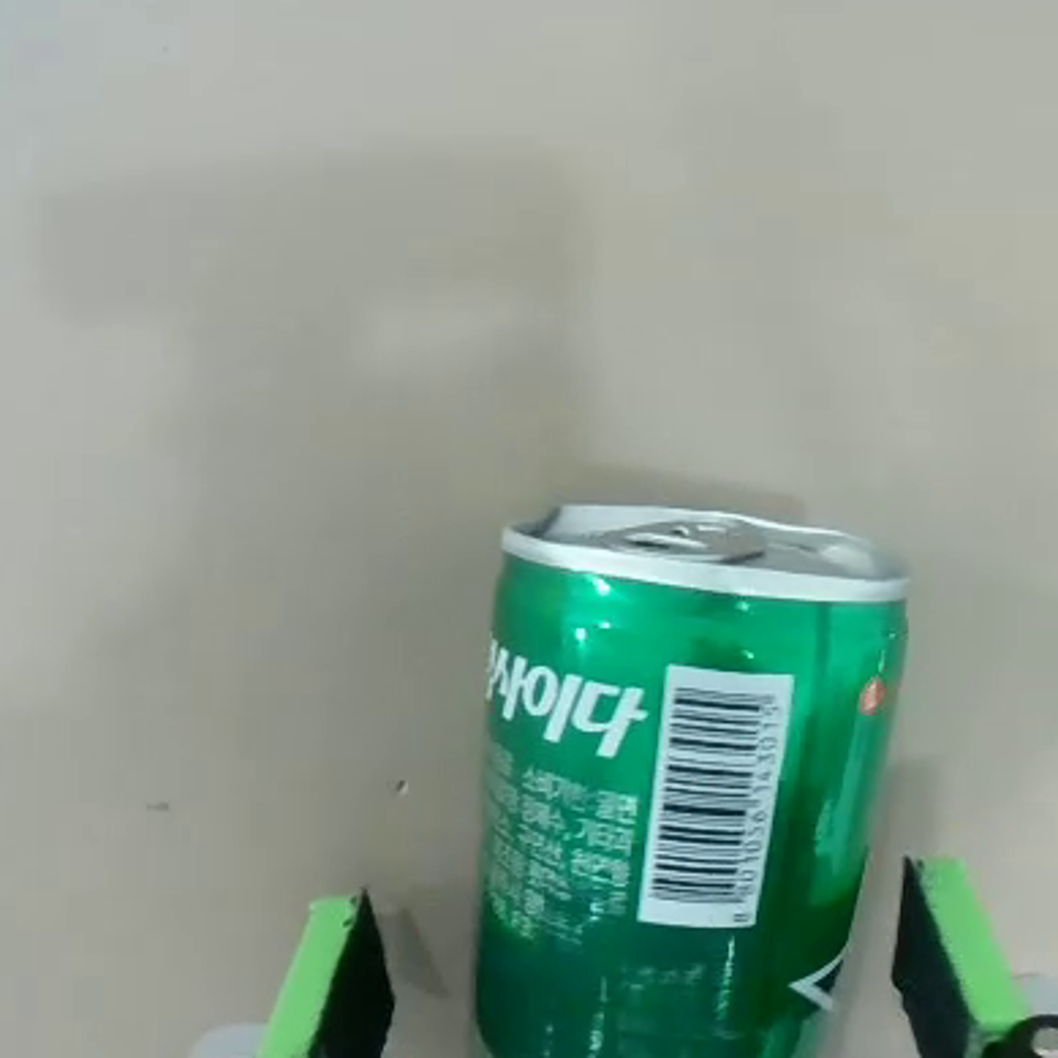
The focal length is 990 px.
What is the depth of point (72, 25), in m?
0.113
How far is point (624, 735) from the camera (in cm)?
10.6
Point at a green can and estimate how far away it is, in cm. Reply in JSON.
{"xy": [694, 667], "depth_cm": 10.4}
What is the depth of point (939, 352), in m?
0.142
